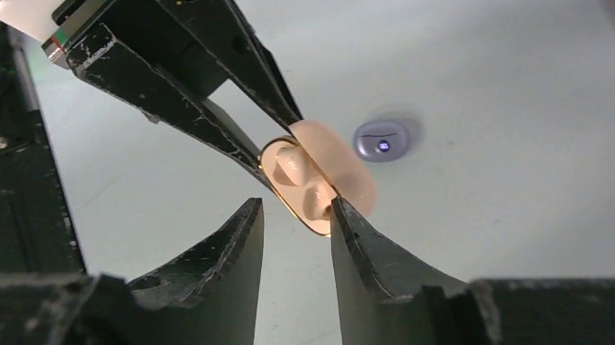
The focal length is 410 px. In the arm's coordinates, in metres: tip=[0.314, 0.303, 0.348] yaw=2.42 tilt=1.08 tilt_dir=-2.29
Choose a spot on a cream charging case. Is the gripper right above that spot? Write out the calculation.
Cream charging case: pixel (313, 168)
Where the gripper would land: (297, 212)
Gap right in the picture: about 0.007 m
Gap up in the picture: about 0.019 m
Picture right, in the arm's axes = (cos(yaw), sin(yaw)) = (cos(2.42), sin(2.42)) = (-0.751, 0.661)
Picture up, in the arm's axes = (-sin(yaw), cos(yaw)) = (-0.661, -0.751)
Move = gap right * picture right + gap up * picture up = 0.007 * (-0.751, 0.661) + 0.019 * (-0.661, -0.751) = (-0.018, -0.010) m
Target = tip + move = (0.314, 0.303) + (-0.018, -0.010) = (0.296, 0.293) m
Length of the move = sqrt((-0.018)^2 + (-0.010)^2) = 0.021 m
Lined up (within 0.02 m)? 0.021 >= 0.02, so no
